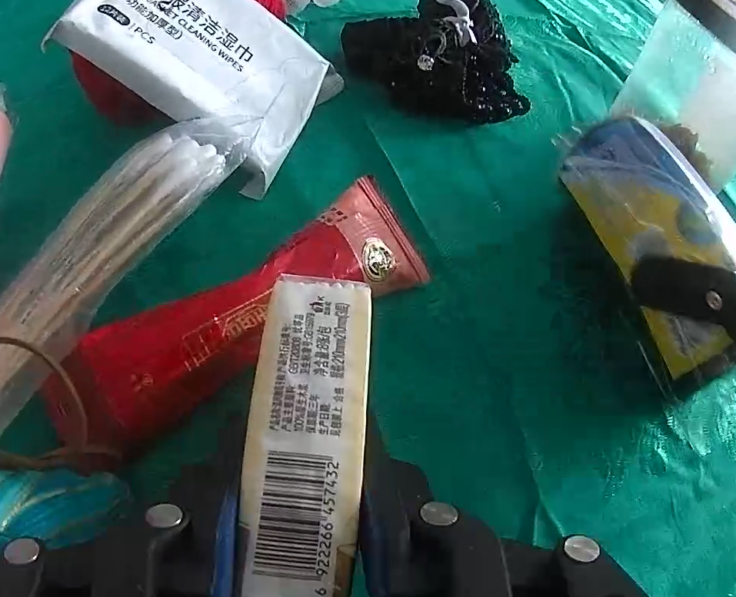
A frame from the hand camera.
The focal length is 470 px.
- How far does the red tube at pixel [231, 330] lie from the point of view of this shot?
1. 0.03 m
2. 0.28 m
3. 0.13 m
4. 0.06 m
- 3. 0.13 m
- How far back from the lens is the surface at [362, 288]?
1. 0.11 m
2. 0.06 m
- 1. 0.11 m
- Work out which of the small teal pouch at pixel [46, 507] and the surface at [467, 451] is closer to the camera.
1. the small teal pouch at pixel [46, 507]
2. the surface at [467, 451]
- 1. the small teal pouch at pixel [46, 507]
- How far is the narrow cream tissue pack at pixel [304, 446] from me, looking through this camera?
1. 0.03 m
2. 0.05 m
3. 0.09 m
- 3. 0.09 m
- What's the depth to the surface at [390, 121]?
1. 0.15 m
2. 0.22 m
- 2. 0.22 m
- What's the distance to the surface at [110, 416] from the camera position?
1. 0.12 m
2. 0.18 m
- 1. 0.12 m
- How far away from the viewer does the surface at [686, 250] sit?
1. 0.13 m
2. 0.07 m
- 1. 0.13 m
